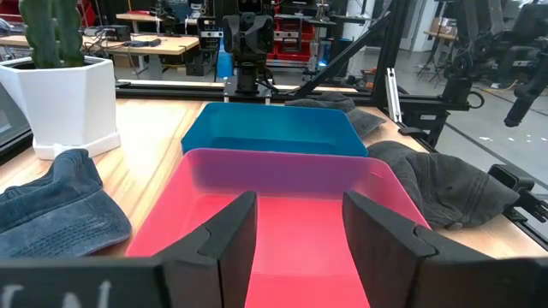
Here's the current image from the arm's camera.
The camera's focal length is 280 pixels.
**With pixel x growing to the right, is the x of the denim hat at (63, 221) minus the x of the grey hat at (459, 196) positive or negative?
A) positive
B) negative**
B

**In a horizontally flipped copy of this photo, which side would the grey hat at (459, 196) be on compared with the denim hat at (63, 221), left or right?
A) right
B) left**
B

